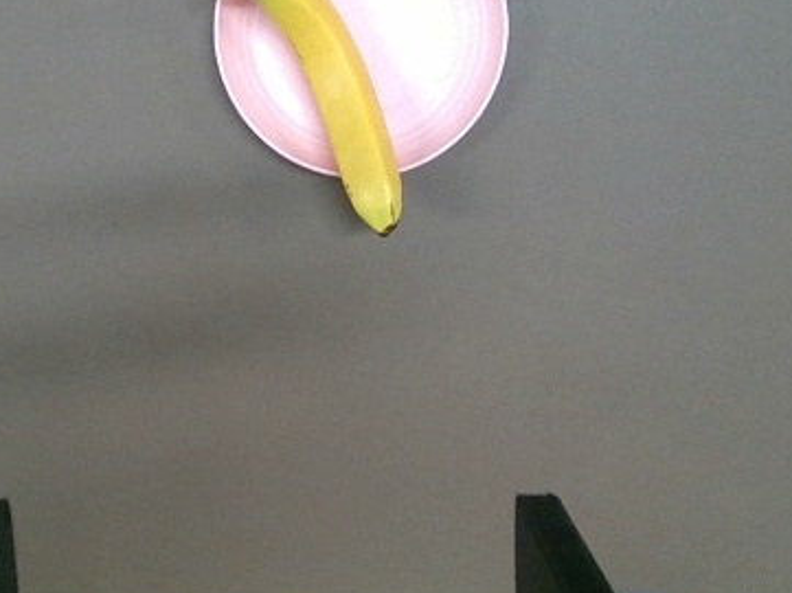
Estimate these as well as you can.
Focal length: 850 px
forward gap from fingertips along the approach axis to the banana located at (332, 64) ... 0.397m
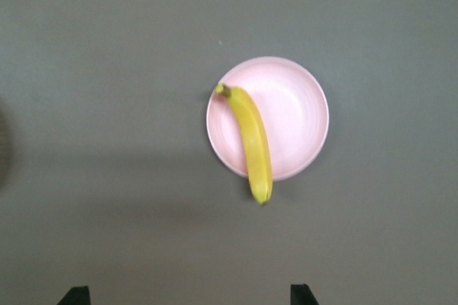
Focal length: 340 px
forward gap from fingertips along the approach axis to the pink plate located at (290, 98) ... 0.407m
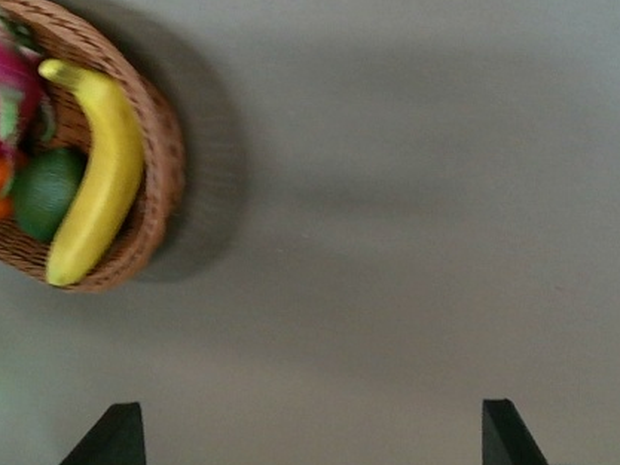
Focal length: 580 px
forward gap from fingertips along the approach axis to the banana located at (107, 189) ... 0.316m
